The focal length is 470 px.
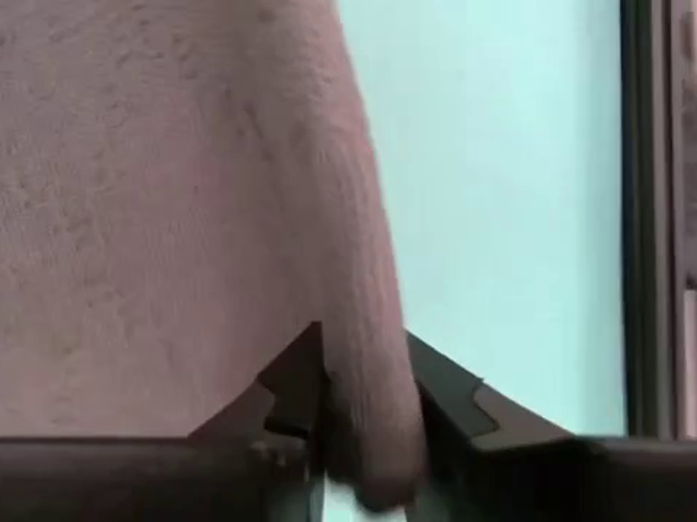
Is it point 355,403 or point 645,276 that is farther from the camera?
point 645,276

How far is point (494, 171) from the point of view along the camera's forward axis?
0.788 ft

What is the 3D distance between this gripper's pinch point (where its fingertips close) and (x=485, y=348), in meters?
0.141

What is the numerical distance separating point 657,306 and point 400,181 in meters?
0.162

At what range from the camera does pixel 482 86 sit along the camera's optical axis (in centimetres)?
24.0

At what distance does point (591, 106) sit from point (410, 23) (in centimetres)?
11.4

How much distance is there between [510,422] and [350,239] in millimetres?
36

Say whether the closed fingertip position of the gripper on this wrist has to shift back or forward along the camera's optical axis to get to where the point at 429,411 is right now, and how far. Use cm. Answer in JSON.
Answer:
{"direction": "back", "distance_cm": 3.8}

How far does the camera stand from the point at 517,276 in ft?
0.795

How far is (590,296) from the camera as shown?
0.850 feet

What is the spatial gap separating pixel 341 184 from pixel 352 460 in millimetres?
45

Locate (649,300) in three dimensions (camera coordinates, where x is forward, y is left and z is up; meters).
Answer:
(0.268, -0.163, -0.022)

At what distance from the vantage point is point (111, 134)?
13.7 cm

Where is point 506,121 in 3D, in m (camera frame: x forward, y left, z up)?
(0.244, -0.079, 0.070)

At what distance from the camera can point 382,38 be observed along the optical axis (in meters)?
0.220

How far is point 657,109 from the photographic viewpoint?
27.1 centimetres

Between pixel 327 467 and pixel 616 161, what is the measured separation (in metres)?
0.260

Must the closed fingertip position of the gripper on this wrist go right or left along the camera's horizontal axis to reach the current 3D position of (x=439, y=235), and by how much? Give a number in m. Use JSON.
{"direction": "right", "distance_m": 0.041}

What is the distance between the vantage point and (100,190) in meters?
0.137

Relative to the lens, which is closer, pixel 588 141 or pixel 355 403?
pixel 355 403

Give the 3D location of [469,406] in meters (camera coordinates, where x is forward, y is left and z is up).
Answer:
(0.068, -0.017, -0.021)

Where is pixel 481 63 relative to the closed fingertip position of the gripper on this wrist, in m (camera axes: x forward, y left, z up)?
(0.131, -0.064, 0.118)

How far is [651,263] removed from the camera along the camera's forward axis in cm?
26.9

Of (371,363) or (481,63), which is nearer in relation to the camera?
(371,363)

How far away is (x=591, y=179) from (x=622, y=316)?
0.077 m
